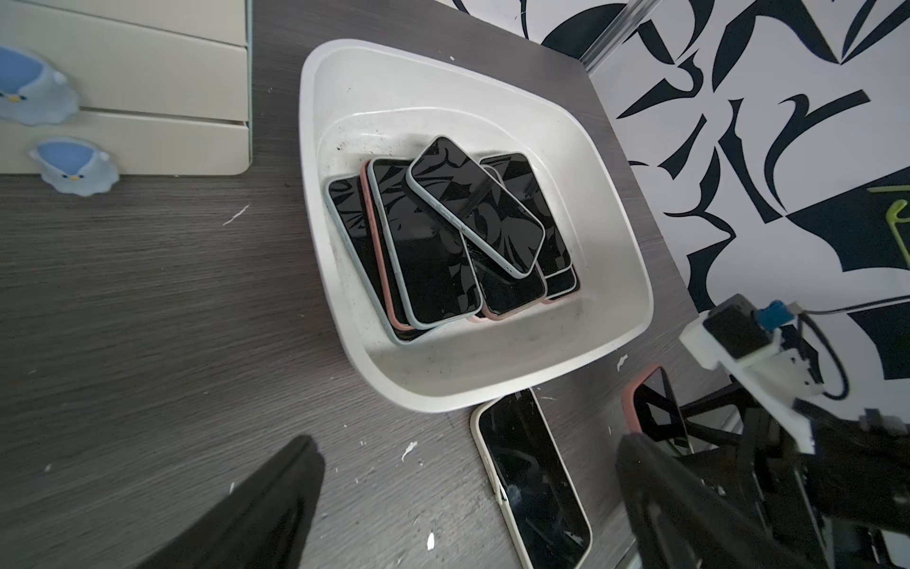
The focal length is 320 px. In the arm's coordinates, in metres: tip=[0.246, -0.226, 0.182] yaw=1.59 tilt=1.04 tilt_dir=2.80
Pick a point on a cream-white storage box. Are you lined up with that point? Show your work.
Cream-white storage box: at (312, 148)
Where the gripper would land, going straight down: (339, 451)
Offset right in the picture ≈ -0.062 m
Offset up in the picture ≈ 0.162 m
Picture right, in the arm's axes = (cos(yaw), sin(yaw)) = (cos(1.59), sin(1.59)) = (-0.019, 1.000)
Picture up, in the arm's axes = (-sin(yaw), cos(yaw)) = (-1.000, -0.019)
Move = offset right × picture right + offset up × picture up = -0.062 × (-0.019, 1.000) + 0.162 × (-1.000, -0.019) = (-0.161, -0.065) m
Goal = tip + move = (0.246, -0.226) + (-0.161, -0.065) = (0.085, -0.291) m
Distance to move = √((-0.161)² + (-0.065)²) = 0.174 m
Lined up (within 0.02 m)? 0.174 ≥ 0.02, so no
